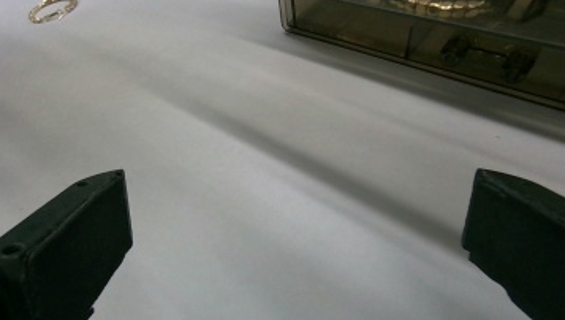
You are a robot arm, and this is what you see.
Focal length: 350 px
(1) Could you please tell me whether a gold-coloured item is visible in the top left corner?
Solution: Yes, there is.
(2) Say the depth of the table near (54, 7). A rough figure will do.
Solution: 30 cm
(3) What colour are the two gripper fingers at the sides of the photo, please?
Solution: The gripper fingers are a very dark, nearly black colour.
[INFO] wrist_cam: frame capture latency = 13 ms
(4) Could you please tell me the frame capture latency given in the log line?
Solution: 13 ms
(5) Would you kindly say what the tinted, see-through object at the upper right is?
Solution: It is a tinted transparent box with some items inside.
